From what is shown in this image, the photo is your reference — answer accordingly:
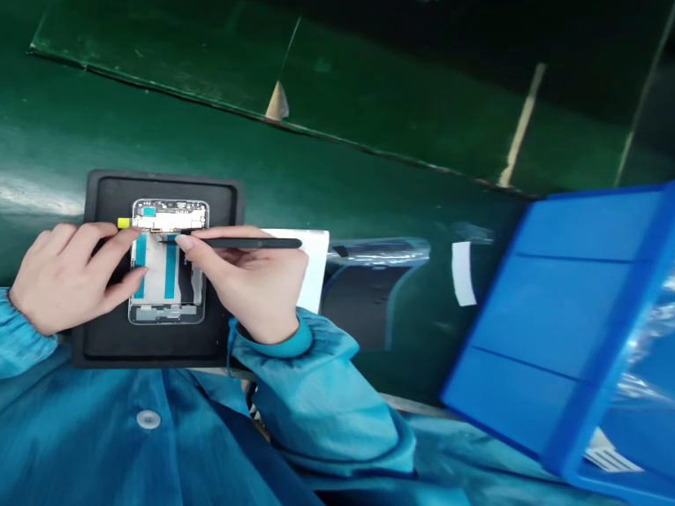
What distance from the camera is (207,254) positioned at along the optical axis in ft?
0.735

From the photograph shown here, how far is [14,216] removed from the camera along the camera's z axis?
0.155 metres

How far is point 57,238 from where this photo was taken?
14.8 centimetres

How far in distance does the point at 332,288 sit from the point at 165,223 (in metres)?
0.214

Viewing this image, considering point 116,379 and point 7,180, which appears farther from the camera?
point 116,379

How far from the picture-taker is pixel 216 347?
0.301m

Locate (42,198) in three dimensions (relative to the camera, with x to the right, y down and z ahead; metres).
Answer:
(-0.227, -0.062, 0.170)

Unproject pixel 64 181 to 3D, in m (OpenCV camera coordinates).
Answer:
(-0.210, -0.085, 0.182)

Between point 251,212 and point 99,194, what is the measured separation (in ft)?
0.547

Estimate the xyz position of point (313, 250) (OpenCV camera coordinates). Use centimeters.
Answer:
(-1.5, -0.3, 35.6)

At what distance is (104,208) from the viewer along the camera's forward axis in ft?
0.670

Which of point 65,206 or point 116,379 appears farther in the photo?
point 116,379

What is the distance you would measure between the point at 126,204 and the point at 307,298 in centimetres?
23.6

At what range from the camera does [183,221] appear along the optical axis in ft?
0.830

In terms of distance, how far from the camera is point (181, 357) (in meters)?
0.267

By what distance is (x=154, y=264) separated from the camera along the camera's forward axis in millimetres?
243

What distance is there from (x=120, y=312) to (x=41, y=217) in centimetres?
14.8

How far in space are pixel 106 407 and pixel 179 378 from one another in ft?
0.301

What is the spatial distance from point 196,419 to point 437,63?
0.552 m

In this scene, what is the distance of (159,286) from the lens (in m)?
0.249
